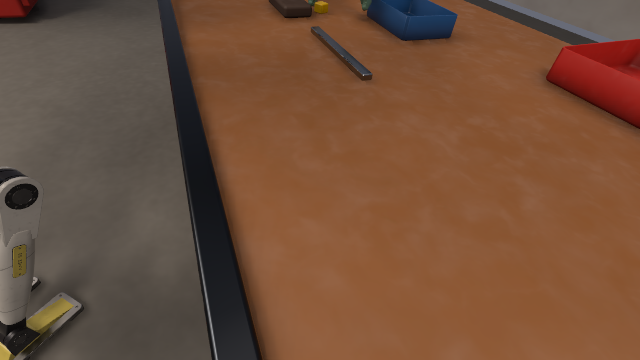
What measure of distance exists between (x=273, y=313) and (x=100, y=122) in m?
2.045

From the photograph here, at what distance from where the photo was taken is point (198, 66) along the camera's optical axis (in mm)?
530

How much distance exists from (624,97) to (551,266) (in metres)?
0.383

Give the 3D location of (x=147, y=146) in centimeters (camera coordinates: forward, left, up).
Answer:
(170.5, 91.0, 17.7)

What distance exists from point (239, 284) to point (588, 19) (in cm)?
544.8

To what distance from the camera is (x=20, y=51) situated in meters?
2.415

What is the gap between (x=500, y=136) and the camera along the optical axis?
440mm

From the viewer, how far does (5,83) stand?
206.4cm

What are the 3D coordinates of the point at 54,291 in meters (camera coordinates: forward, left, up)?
(1.097, 0.902, -0.379)

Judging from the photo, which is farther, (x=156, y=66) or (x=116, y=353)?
(x=156, y=66)

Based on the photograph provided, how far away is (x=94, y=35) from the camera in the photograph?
2.743m

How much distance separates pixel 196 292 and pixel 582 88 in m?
1.187

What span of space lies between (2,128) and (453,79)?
225.2 centimetres

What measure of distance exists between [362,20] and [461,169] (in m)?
0.554

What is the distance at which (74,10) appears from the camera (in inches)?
124.50

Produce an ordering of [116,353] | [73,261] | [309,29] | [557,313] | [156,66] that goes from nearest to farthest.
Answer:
[557,313], [309,29], [116,353], [73,261], [156,66]

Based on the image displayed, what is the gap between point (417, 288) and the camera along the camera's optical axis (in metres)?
0.261

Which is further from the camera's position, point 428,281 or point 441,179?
point 441,179

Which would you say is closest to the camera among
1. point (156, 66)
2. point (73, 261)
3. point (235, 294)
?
point (235, 294)

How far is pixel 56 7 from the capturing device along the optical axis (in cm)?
318.7

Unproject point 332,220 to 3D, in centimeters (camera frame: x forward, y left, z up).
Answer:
(30.7, -1.2, -3.8)

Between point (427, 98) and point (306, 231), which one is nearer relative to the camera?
point (306, 231)

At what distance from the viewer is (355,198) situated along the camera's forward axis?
1.087 ft
